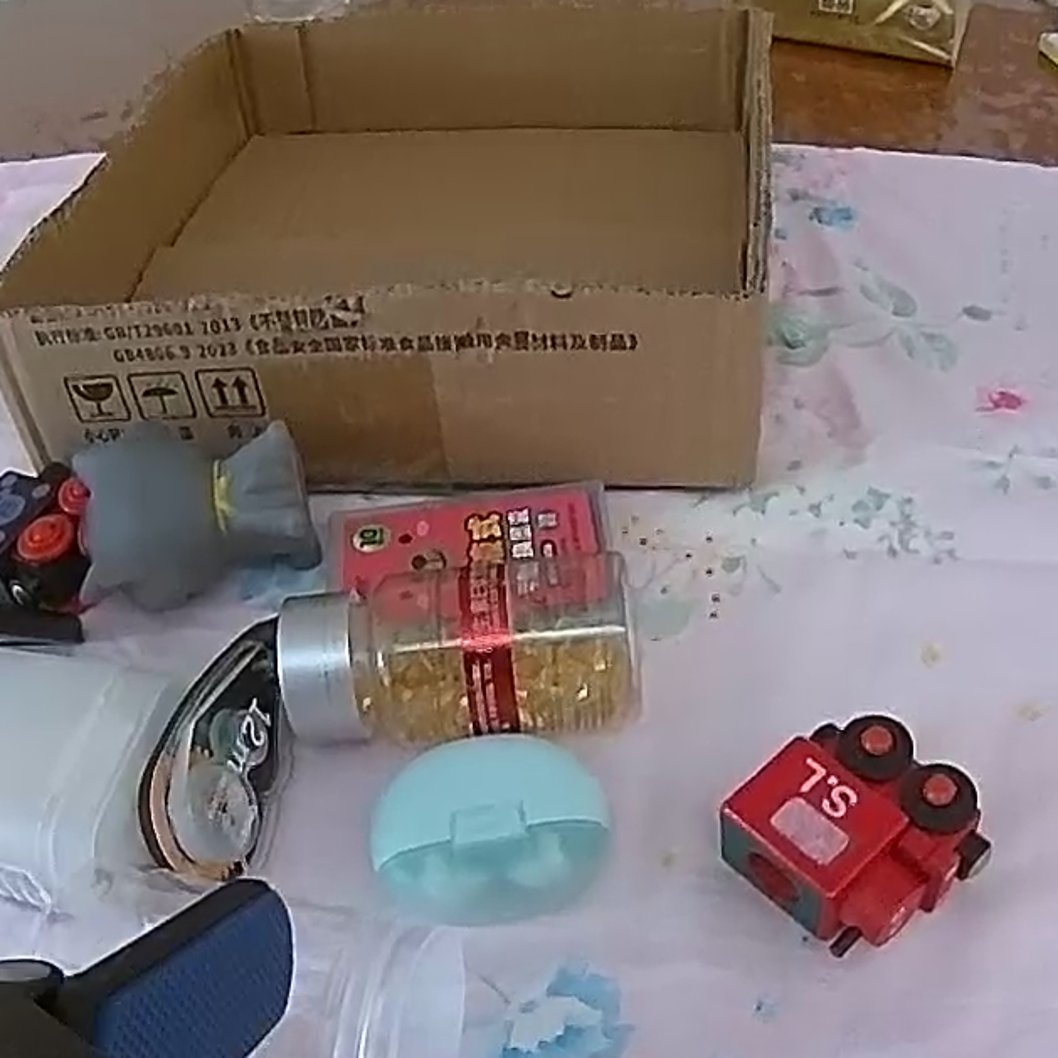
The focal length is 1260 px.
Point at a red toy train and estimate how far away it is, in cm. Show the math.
Position in the image: (856, 835)
Edges: (781, 905), (922, 764)
Apparent span = √((922 - 781)² + (905 - 764)²) = 199 px
Physical span ≈ 4.8 cm
Depth = focal length × physical span / apparent span = 1260 × 4.8 / 199 = 30.4 cm
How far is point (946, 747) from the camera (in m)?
0.338
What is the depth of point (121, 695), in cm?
29.4
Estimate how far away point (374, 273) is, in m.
0.462
